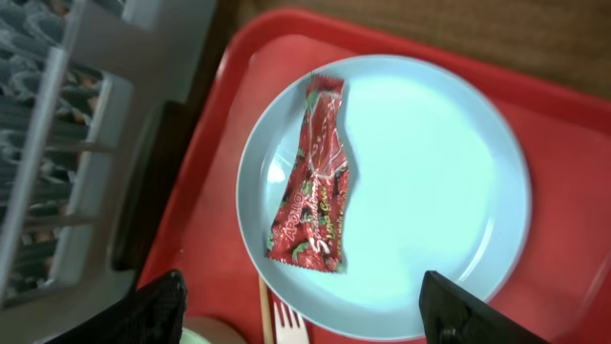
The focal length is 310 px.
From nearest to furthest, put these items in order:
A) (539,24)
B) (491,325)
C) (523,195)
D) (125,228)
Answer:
(491,325) < (523,195) < (539,24) < (125,228)

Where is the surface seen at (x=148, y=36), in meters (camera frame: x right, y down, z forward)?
(-0.105, -0.092, 0.210)

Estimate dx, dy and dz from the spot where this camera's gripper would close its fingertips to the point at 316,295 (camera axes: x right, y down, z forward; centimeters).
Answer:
(1.0, 5.4, 12.7)

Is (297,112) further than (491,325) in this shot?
Yes

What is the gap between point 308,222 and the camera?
8.68 inches

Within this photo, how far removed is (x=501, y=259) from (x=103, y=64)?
26.8 cm

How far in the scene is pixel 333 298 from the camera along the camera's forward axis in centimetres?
22.1

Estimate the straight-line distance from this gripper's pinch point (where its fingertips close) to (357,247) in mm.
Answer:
130

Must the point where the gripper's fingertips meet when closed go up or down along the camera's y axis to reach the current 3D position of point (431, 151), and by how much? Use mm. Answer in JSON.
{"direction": "up", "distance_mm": 48}

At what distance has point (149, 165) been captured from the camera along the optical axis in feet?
0.815

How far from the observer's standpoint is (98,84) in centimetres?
19.3

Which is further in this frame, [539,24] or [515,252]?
[539,24]

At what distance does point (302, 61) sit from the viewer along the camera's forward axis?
235 millimetres

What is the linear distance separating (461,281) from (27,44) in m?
0.410

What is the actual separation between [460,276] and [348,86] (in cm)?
14.5

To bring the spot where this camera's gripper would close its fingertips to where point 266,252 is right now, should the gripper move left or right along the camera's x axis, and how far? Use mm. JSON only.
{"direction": "left", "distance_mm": 26}

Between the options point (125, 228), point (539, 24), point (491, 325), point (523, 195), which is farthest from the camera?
point (125, 228)

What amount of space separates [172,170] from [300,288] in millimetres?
140

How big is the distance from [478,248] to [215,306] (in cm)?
19.9

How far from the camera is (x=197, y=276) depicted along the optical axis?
0.832ft

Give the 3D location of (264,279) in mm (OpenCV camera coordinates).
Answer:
(-26, 76, 217)

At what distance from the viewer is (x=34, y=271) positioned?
0.196 meters

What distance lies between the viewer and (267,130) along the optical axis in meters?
0.225

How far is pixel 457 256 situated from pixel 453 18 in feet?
0.528

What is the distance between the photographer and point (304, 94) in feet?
0.714

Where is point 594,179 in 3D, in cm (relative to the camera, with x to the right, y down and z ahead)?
(17.9, 0.5, 18.9)

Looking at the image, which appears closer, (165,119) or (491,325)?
(491,325)
